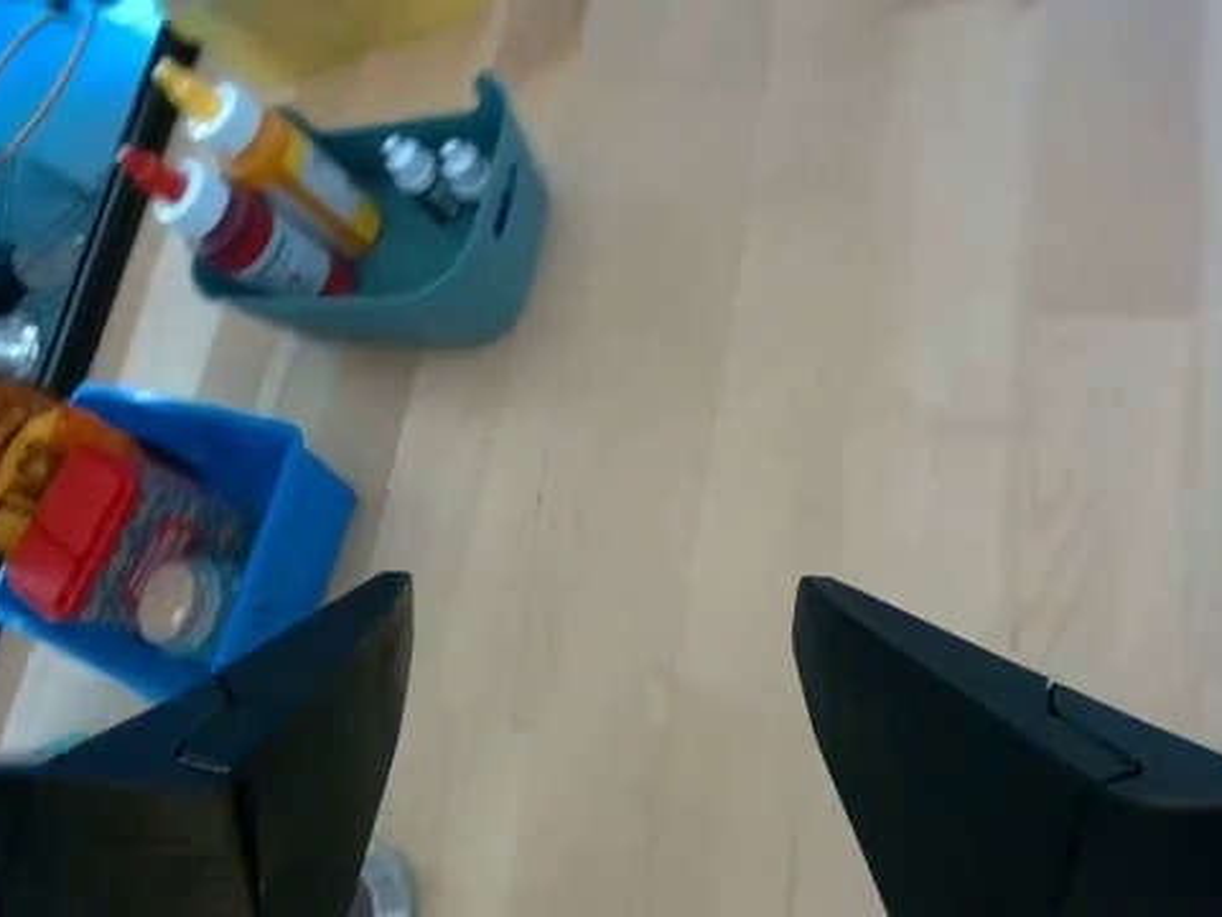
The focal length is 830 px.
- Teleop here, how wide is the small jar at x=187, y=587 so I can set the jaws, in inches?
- Somewhere near 1.4 inches.
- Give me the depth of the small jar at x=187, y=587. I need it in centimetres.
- The depth is 31.2 centimetres.
